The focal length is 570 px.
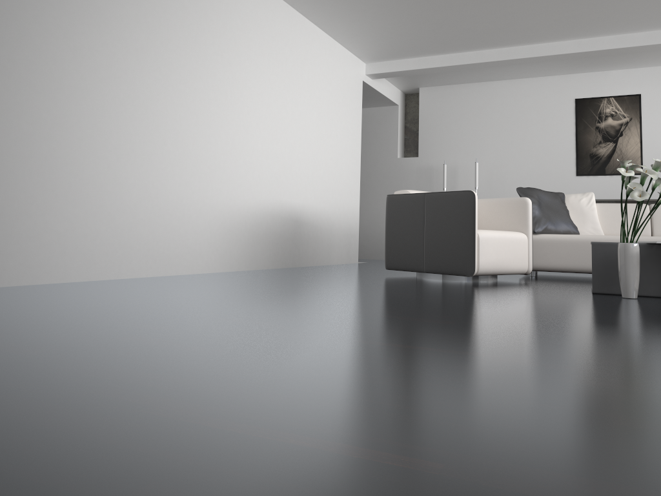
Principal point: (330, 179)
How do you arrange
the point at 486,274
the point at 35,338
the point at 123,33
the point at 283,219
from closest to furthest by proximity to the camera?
the point at 35,338 → the point at 123,33 → the point at 486,274 → the point at 283,219

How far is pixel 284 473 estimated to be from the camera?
69cm

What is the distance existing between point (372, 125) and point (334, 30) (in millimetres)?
2629

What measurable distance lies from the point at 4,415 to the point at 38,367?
33 cm

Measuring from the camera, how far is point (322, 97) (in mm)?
6066

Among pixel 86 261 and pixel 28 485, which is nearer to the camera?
pixel 28 485

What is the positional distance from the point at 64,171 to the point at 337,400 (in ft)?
8.63

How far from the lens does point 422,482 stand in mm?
680

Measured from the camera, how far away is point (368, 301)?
2659 mm

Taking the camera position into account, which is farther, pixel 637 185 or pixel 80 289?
pixel 637 185

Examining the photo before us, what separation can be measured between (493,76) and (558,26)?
71.7 inches

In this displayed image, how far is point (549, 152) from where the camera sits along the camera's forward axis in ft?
24.3

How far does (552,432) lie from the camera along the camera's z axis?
875mm

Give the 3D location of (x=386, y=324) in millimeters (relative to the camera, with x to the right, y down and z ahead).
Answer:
(191, 494, 1941)

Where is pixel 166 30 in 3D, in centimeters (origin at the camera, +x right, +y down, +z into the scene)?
(-113, -103, 390)

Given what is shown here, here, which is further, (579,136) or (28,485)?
(579,136)

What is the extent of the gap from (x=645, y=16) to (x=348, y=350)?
212 inches

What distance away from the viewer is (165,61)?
3.89 metres

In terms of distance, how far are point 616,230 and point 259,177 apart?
334 centimetres

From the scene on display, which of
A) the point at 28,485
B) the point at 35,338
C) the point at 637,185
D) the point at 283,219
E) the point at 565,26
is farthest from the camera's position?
the point at 565,26

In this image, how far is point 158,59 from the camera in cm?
383

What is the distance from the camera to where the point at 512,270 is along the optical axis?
4267 mm

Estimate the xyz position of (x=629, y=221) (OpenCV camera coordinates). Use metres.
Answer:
(2.78, 0.38, 5.28)
